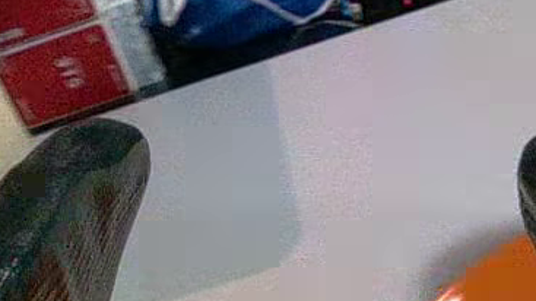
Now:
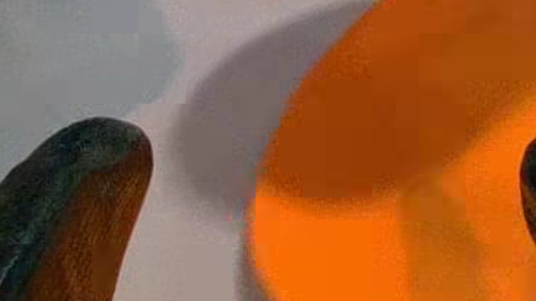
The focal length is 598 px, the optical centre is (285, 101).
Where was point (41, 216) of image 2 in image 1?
on the gripper
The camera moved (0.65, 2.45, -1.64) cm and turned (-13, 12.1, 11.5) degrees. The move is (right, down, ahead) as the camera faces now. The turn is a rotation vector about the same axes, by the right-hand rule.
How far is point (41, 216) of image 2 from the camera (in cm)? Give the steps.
Same point in image 1: it moves with the camera, so can't triangulate
Depth by eye: about 6.7 cm
